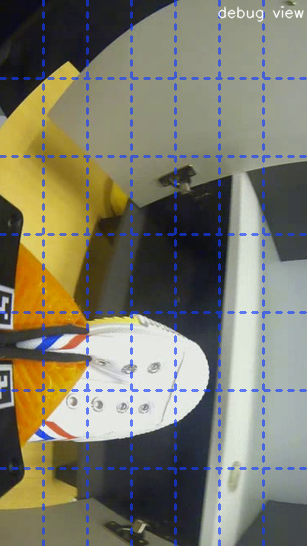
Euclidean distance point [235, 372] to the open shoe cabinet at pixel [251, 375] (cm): 6.1
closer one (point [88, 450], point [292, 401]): point [88, 450]
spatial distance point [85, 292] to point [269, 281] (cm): 35.7
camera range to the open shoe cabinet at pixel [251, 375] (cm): 26.2
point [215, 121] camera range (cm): 27.8
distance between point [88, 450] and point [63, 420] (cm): 19.7
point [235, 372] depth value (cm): 22.1
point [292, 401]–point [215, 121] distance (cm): 46.7
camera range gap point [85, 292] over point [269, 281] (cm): 6.9
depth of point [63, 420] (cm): 12.4
